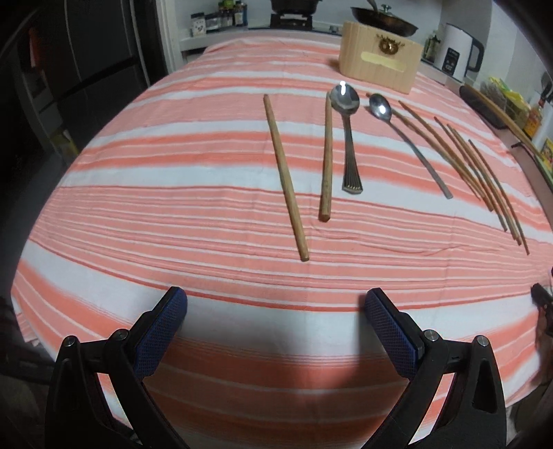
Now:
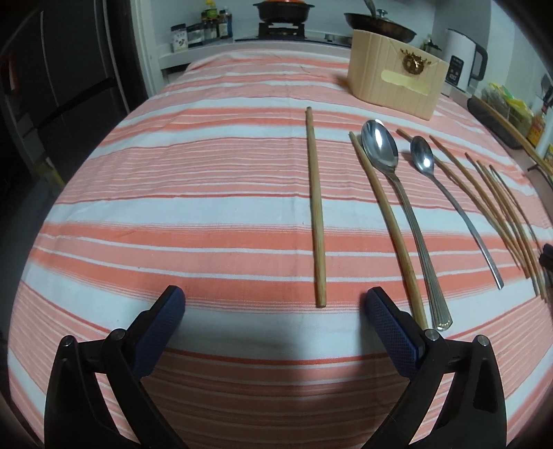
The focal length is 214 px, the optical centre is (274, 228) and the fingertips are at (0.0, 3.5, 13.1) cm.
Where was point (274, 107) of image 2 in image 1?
[271, 77]
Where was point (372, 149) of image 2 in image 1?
[335, 97]
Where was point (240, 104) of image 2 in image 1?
[244, 75]
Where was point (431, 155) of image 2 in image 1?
[388, 106]
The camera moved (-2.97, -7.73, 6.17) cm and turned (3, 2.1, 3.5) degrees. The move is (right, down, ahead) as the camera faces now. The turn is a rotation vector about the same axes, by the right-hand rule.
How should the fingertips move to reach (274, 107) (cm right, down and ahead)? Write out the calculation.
Same point in image 1: (271, 77)
Lens distortion: too large to triangulate
Depth by eye ≈ 22.3 cm
Right of the camera ≈ 0.0 cm
Down from the camera ≈ -14.2 cm
Offset = (right, down, depth) - fingertips = (0.0, -14.2, 22.3) - (0.0, 3.5, 13.1) = (0.0, -17.7, 9.2) cm
Between the fingers? no
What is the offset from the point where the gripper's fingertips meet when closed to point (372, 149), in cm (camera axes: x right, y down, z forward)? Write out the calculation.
Same point in image 1: (335, 97)
Lens distortion: large, but it has little effect on this depth
With the camera's turn undone = (335, 97) rotated by (-3, -2.1, -3.5) degrees = (317, 110)
Shift in x = 317 - 372 = -55 px
Pixels from centre = 317 - 274 = 43 px
Depth = (focal length × move right - pixels from centre × move ahead) / shift = (214 × (-2.97) - 43 × 6.17) / (-55) = (-635.58 - 265.31) / (-55) = -900.89 / (-55) = 16.4 cm
Right of the camera ≈ 8.6 cm
Down from the camera ≈ -6.9 cm
Offset = (right, down, depth) - fingertips = (8.6, -6.9, 16.4) - (0.0, 3.5, 13.1) = (8.6, -10.4, 3.3) cm
Between the fingers? no
